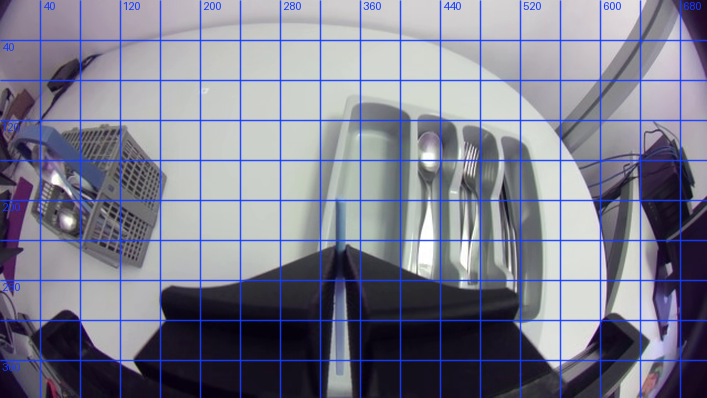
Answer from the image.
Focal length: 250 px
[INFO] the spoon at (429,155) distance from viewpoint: 32.5 centimeters
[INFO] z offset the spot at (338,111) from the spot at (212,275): 12.1 centimeters
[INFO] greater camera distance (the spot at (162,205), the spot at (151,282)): the spot at (162,205)
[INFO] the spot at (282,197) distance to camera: 30.8 centimeters
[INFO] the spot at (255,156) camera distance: 33.3 centimeters
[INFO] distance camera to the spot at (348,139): 30.6 centimeters
